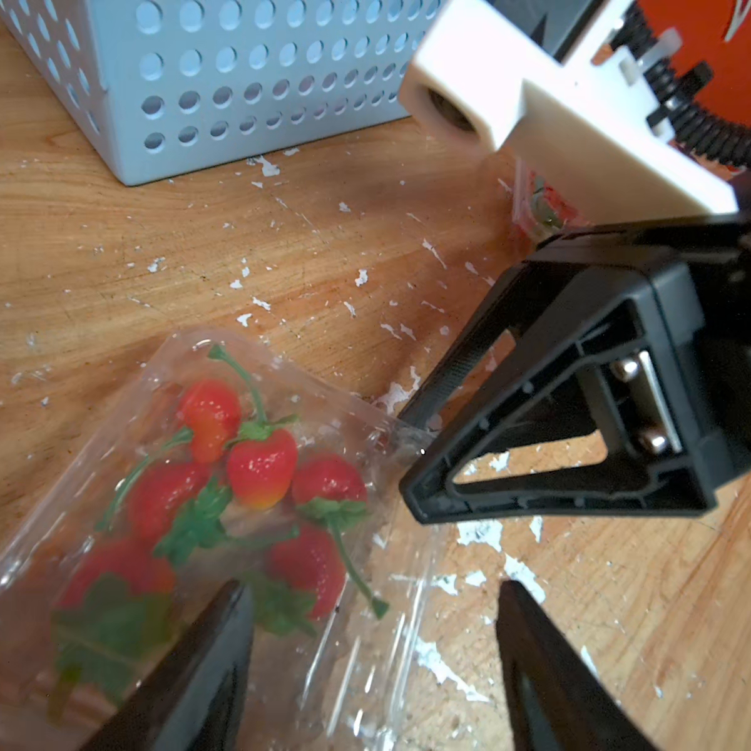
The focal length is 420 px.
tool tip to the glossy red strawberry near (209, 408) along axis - 67 millimetres
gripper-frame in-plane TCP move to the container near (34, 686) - left by 88 millimetres; down by 32 millimetres
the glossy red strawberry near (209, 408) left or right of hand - left
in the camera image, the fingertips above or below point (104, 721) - above
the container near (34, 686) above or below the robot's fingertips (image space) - below
